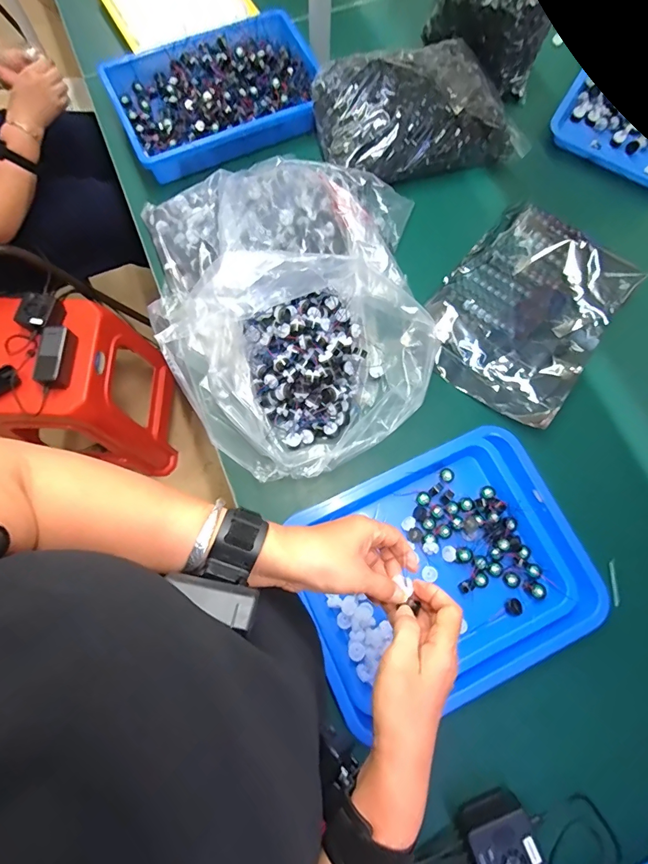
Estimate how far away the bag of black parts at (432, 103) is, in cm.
73.1
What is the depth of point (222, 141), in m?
0.734
